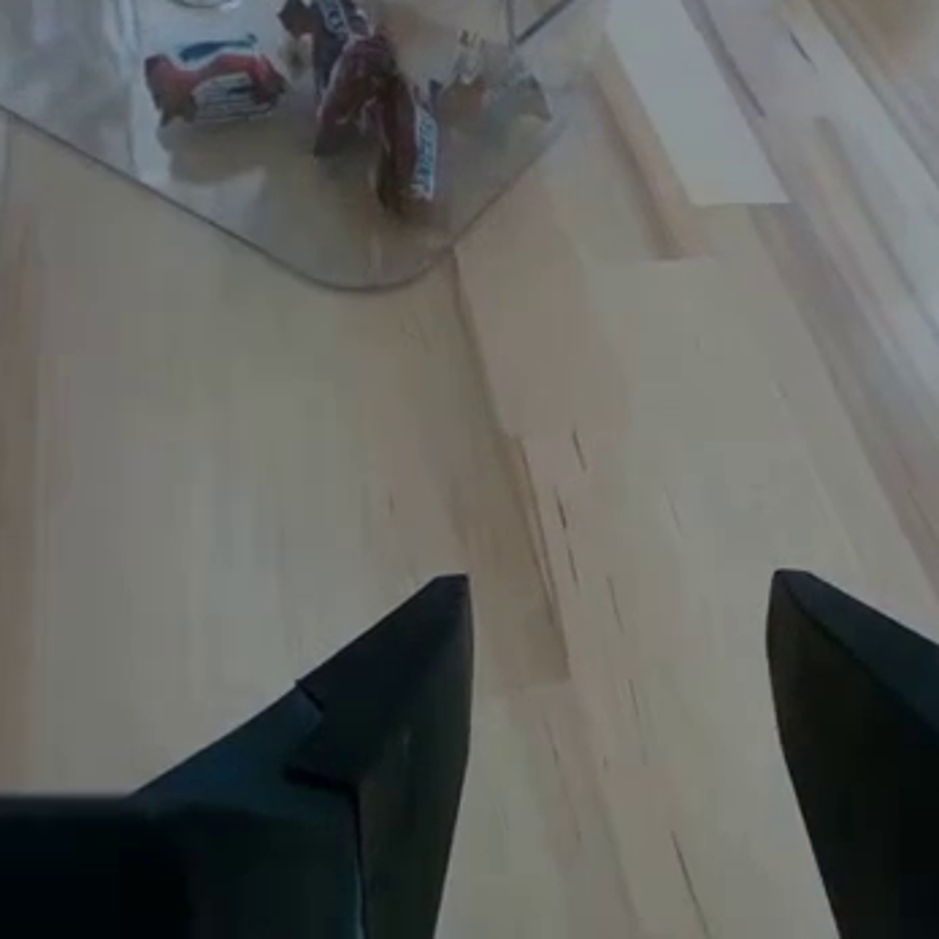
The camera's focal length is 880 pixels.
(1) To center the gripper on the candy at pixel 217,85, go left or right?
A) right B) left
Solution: B
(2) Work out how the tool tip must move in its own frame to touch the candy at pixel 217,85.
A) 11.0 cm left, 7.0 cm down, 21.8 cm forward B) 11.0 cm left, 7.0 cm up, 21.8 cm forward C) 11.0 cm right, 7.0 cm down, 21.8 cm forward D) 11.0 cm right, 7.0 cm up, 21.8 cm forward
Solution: B
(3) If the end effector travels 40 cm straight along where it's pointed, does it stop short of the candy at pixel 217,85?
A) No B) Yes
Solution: A
